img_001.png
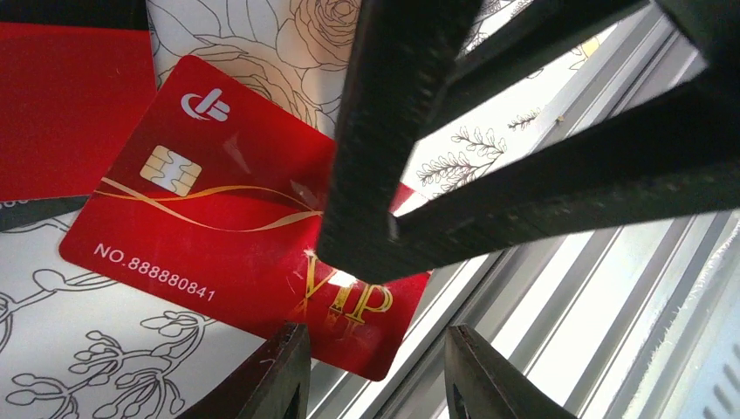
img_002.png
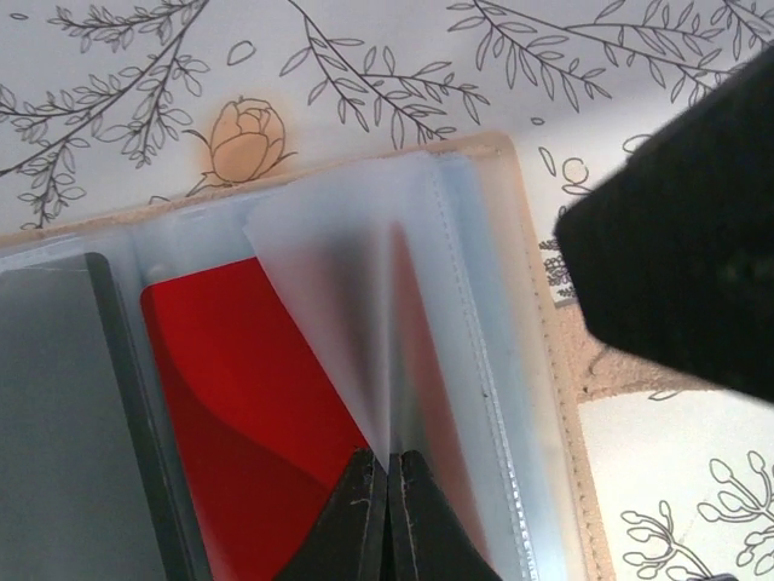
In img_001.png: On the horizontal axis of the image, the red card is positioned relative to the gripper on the left.
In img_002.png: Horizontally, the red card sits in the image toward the left.
